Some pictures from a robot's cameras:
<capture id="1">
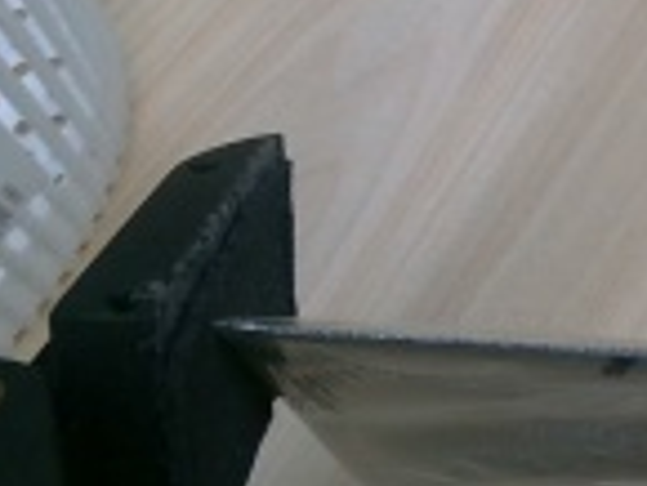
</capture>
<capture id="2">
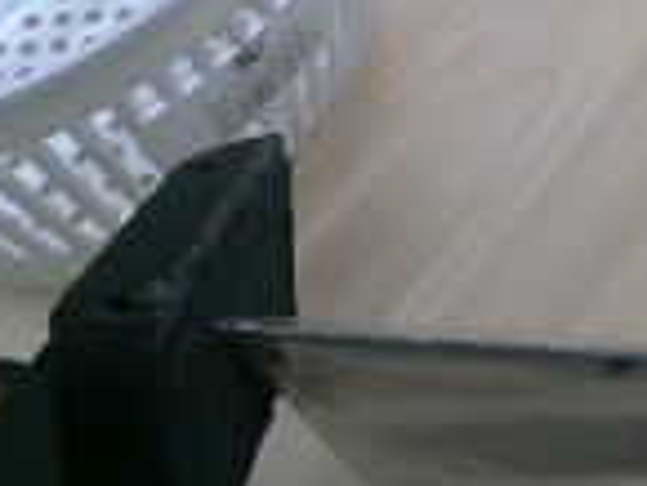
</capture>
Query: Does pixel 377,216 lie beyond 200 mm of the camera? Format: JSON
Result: {"result": true}
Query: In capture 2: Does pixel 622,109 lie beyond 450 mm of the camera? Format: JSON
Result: {"result": false}
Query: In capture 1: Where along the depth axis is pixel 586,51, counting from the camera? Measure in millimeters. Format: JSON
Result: {"result_mm": 251}
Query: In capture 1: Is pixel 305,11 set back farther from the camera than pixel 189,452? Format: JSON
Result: {"result": true}
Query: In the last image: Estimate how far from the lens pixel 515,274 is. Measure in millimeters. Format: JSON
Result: {"result_mm": 242}
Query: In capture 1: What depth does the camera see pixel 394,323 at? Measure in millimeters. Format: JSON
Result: {"result_mm": 234}
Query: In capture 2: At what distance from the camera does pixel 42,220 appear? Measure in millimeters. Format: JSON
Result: {"result_mm": 203}
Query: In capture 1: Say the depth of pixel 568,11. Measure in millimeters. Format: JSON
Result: {"result_mm": 255}
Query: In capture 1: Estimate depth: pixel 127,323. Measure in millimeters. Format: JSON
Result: {"result_mm": 73}
